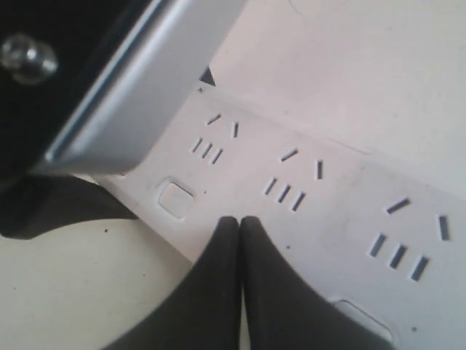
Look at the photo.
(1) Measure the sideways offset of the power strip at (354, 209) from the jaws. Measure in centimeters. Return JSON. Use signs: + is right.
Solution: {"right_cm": 4.1}
